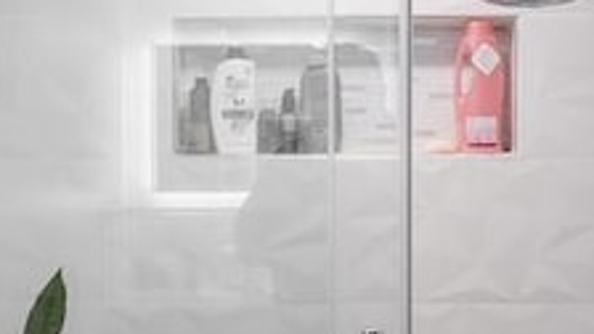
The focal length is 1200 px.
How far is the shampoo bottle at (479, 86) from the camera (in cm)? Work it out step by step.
Opposite edges: (483, 17), (483, 154)
True span ≈ 29.2 cm
Apparent span = 154 - 17 = 137 px
Distance = focal length · true span / apparent span = 1200 · 29.2 / 137 = 255.8 cm
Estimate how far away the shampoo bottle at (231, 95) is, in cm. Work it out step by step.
Opposite edges: (234, 50), (234, 157)
True span ≈ 14.9 cm
Apparent span = 157 - 50 = 107 px
Distance = focal length · true span / apparent span = 1200 · 14.9 / 107 = 167.1 cm
